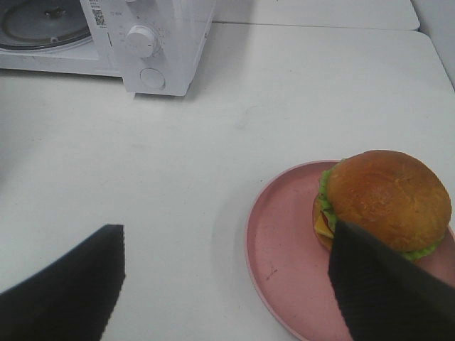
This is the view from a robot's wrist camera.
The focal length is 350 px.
Relative to my fingers, the burger at [387, 195] is on my right.
To be level with the burger at [387, 195], the gripper must still advance seventeen centimetres.
The lateral shift required before the jaws line up with the pink plate at [284, 241] is seven centimetres to the right.
Along where the gripper points, the separation between its tips and the pink plate at [284, 241] is twenty-three centimetres.
